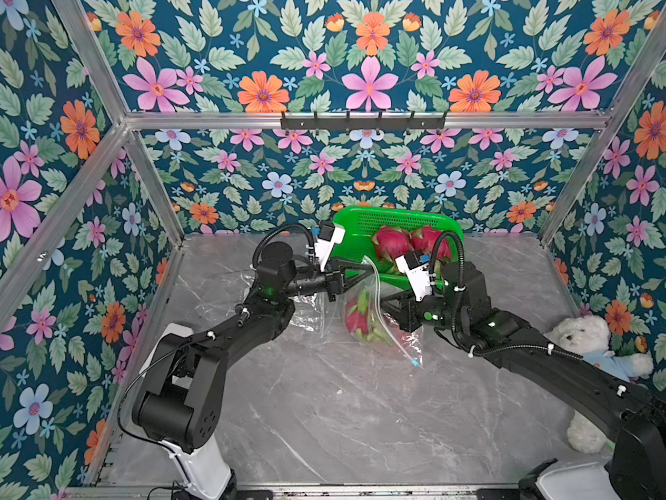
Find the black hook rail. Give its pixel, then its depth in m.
(347, 124), 0.929 m
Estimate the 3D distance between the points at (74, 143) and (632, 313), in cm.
130.7
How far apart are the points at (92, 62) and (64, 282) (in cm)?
47.1
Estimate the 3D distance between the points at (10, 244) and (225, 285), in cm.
50.8
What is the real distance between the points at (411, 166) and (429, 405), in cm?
63.0
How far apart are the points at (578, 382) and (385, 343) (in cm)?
35.6
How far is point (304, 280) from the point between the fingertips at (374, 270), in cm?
14.2
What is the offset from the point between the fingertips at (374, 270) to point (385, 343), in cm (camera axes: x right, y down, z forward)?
2.1, 14.6, 0.3
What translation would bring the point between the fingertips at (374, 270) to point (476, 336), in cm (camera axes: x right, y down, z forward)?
14.8, 10.4, -16.1
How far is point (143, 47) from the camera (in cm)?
82.7
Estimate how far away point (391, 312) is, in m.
0.759
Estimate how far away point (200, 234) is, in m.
1.247
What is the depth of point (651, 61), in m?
0.824
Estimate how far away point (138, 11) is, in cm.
77.6
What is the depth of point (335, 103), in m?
0.934
